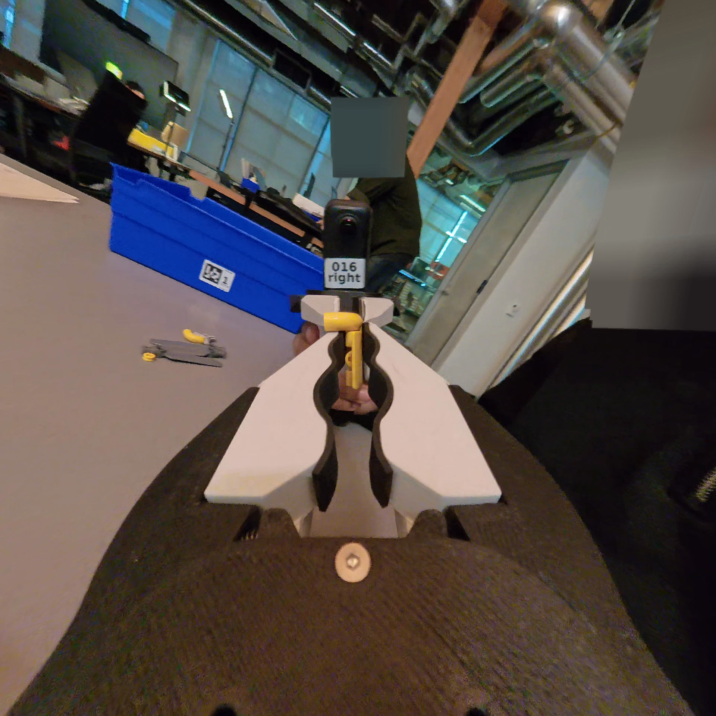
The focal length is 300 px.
> Who's farther from the camera here, the spot at pixel (6, 322) or the spot at pixel (573, 715)?
the spot at pixel (6, 322)
> Who's farther from the camera here, the spot at pixel (21, 182) or the spot at pixel (130, 192)?
the spot at pixel (21, 182)
> Who's farther from the camera here, the spot at pixel (156, 49) or the spot at pixel (57, 698)?
the spot at pixel (156, 49)
